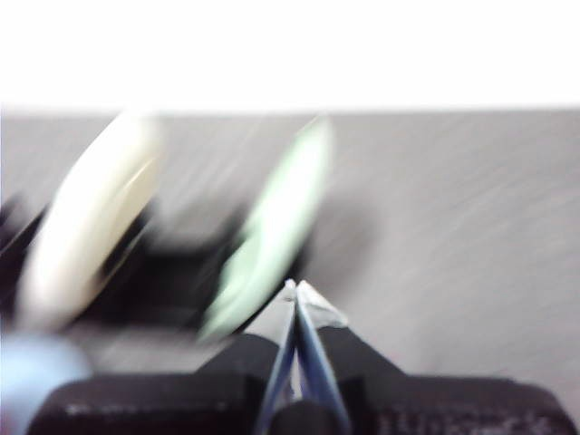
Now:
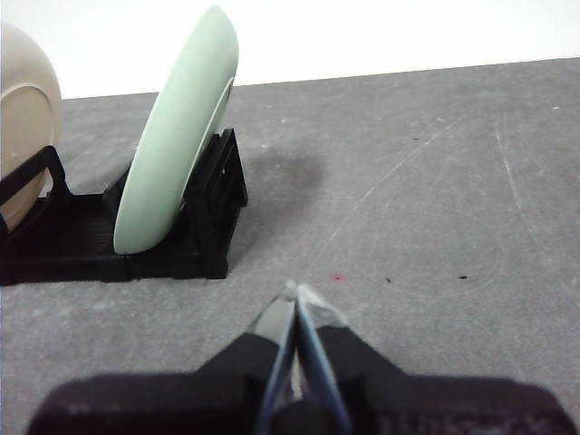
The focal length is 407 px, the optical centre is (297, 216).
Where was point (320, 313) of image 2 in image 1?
on the gripper
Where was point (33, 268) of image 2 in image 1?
[135, 319]
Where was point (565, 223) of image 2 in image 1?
out of view
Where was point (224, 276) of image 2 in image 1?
hidden
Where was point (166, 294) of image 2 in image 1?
hidden
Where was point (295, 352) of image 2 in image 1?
on the gripper
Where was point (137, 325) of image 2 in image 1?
hidden
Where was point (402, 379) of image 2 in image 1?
on the gripper
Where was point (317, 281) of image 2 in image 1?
hidden
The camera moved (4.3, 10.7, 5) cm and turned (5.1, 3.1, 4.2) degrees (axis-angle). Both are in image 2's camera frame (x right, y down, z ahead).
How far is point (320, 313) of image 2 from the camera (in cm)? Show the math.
Same point in image 1: it moves with the camera, so can't triangulate
Estimated depth ≈ 10.8 cm
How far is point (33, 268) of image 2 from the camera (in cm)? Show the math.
Same point in image 1: (135, 319)
Lens distortion: small
With the camera's turn undone = (135, 319) rotated by (-5.1, -3.1, -4.2) degrees = (114, 375)
Disparity in y = 375 - 268 = 107 px
Pixels from centre = 375 - 216 = 159 px
Depth = (focal length × move down - pixels from centre × move ahead) / disparity = (407 × 10.7 - 159 × 5) / 107 = (4354.9 - 795) / 107 = 3559.9 / 107 = 33.3 cm
